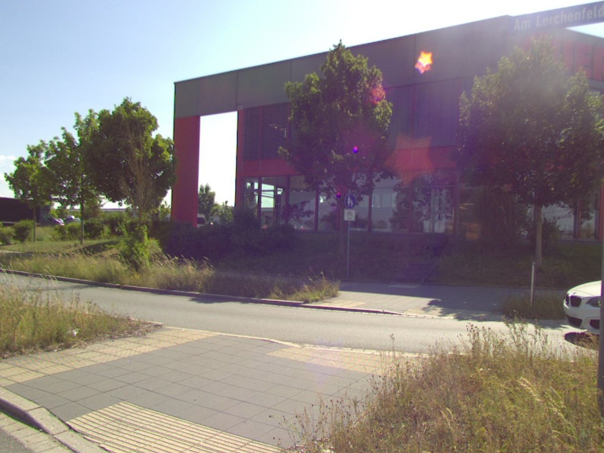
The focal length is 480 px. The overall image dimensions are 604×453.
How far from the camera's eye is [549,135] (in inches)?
605

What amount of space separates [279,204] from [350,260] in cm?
1458

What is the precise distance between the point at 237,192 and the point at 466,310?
76.3 feet

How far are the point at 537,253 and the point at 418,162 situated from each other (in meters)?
7.99

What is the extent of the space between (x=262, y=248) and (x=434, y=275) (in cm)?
843

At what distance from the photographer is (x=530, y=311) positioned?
33.9 feet

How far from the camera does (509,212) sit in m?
19.9

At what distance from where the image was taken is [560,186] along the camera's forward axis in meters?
15.2

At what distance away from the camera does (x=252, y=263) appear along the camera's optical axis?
21.2 meters

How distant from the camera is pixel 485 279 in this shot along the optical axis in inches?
645

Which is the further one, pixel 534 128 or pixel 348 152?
pixel 348 152

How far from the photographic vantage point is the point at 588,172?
1529cm

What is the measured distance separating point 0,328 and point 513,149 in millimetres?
14687

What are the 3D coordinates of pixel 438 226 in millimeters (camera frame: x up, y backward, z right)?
(3, -25740, 7454)

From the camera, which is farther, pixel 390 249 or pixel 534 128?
pixel 390 249

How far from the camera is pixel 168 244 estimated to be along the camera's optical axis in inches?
910

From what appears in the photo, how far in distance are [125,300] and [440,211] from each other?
57.6 feet

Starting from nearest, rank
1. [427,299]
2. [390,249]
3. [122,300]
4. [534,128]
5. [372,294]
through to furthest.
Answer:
1. [122,300]
2. [427,299]
3. [372,294]
4. [534,128]
5. [390,249]

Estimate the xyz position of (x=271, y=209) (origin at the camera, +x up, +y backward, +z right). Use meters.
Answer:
(1.32, -38.42, -2.44)

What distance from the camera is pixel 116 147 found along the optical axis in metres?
25.1

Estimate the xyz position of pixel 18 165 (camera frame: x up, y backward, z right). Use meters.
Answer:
(3.90, -31.94, -18.64)

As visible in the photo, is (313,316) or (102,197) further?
(102,197)

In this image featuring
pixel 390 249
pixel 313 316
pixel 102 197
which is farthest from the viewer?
pixel 102 197
